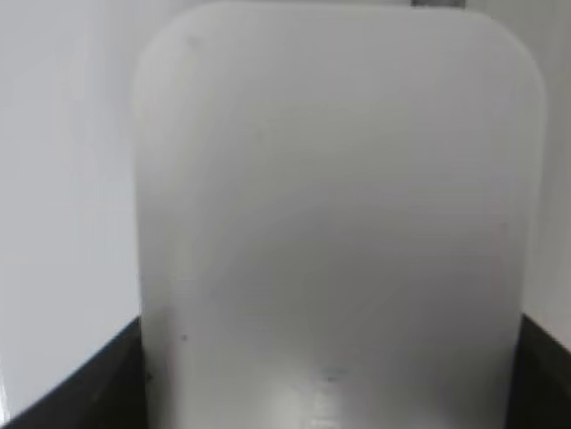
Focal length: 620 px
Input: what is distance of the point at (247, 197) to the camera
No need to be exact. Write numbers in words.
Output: Four inches
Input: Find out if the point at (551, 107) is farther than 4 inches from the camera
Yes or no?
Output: Yes
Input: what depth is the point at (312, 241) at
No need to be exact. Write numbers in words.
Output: Four inches
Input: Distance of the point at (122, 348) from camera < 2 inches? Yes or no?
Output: No
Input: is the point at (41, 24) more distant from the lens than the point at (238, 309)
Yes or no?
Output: Yes
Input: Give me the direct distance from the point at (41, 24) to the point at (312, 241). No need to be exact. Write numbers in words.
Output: Five inches
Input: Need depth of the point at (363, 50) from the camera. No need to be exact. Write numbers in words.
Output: Four inches
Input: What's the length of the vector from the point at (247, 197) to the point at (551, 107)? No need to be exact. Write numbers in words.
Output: Four inches
